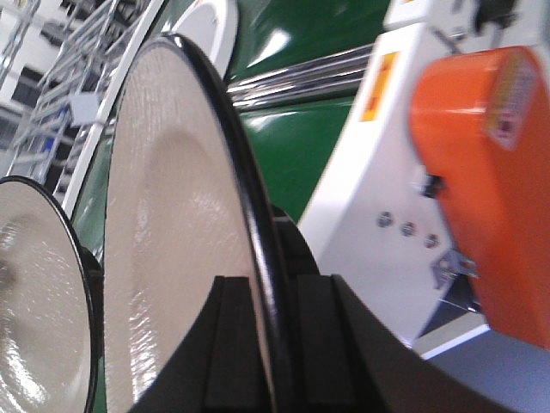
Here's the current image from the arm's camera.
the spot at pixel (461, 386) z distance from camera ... 68 millimeters
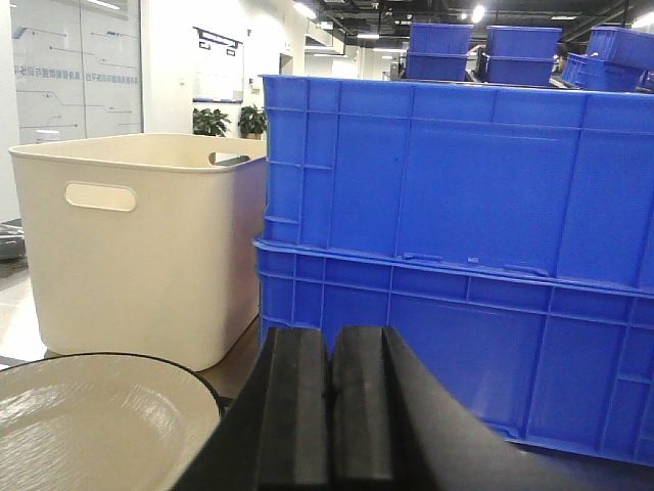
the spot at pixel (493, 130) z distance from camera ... 430 millimeters
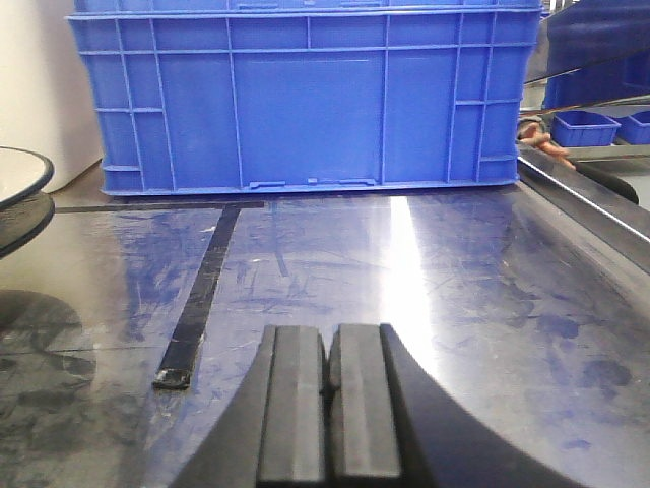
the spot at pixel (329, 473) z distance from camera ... 72 millimeters
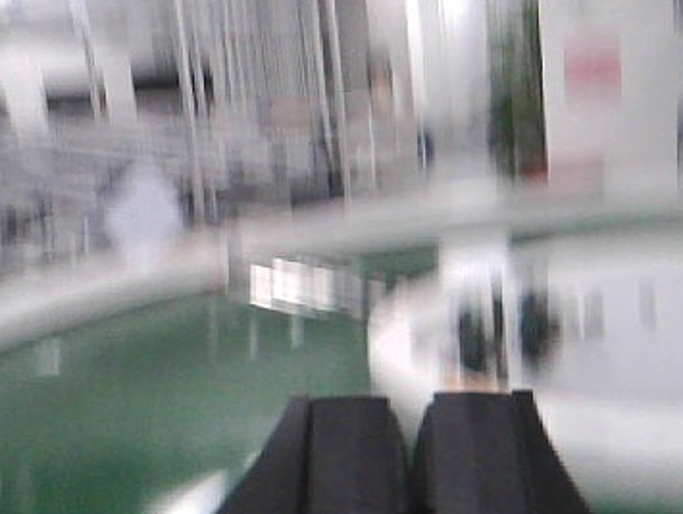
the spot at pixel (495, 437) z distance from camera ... 107 millimeters
